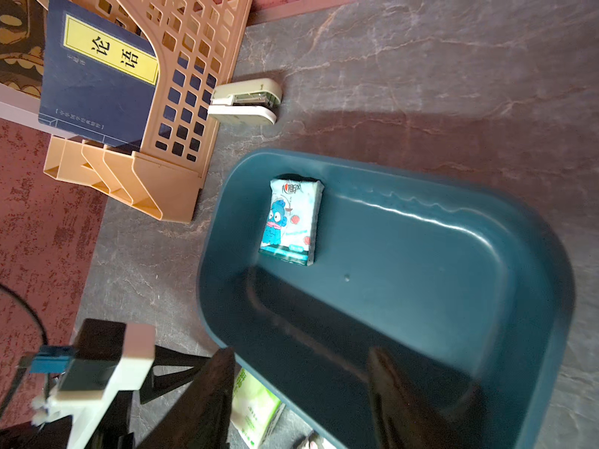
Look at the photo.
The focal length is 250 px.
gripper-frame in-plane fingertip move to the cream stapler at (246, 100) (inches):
left 2.5, then up 2.8
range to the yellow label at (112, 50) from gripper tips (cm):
38.1
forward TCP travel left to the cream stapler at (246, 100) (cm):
26.9
